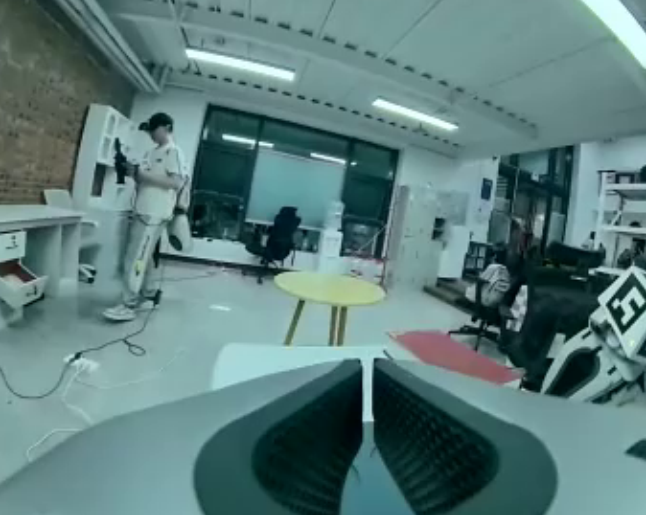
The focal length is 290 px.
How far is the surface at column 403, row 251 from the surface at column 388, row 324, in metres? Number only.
1.964
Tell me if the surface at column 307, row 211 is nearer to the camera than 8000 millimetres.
yes
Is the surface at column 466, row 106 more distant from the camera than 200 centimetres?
yes
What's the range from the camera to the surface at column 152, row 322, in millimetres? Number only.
2432
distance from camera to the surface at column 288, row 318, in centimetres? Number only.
315.0
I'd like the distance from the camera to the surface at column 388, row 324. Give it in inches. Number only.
129.5
